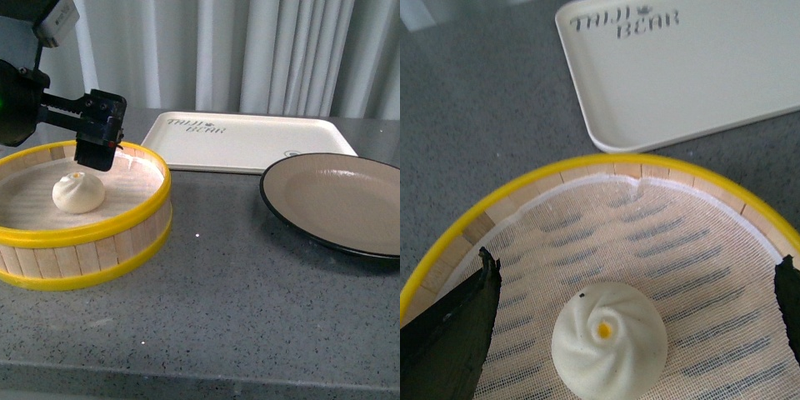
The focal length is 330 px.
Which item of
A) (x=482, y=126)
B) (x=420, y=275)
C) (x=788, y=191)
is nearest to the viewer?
(x=420, y=275)

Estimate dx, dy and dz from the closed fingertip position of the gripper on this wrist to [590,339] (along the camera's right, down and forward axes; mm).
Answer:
(-14, 40, 47)

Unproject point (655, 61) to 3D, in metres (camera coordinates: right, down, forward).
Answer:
(0.062, -0.154, 0.370)

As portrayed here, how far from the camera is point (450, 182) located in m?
0.302

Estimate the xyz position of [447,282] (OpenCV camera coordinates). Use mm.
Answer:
(-88, 48, 191)

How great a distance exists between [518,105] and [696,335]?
283 mm

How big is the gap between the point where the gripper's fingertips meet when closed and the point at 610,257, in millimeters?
105

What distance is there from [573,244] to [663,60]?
10.06 inches

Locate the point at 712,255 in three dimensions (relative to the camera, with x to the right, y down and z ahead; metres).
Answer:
(0.066, 0.033, 0.194)

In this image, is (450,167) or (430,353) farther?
(450,167)

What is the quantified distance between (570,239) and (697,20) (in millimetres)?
344

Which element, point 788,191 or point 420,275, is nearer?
point 420,275

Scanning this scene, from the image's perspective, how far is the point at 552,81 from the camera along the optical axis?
14.64 inches

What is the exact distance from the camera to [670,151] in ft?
0.927

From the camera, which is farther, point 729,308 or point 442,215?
point 442,215

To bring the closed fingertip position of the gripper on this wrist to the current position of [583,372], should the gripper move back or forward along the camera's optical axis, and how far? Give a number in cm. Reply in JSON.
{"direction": "forward", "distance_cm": 4.4}

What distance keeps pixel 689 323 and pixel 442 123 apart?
32.1 cm

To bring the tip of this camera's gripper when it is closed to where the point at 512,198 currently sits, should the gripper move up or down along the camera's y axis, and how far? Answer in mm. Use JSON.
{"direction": "up", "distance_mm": 24}

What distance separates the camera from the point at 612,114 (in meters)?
0.319

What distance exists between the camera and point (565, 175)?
209 mm

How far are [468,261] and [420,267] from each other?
2.8 centimetres

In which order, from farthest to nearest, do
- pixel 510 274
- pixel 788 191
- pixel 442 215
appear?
pixel 442 215 > pixel 788 191 > pixel 510 274

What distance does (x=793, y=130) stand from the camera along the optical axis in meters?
0.282

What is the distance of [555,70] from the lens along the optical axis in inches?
15.15

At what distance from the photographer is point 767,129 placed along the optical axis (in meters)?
0.286

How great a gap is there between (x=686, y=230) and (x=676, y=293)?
4.0 cm

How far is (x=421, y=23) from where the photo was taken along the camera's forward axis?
476 millimetres
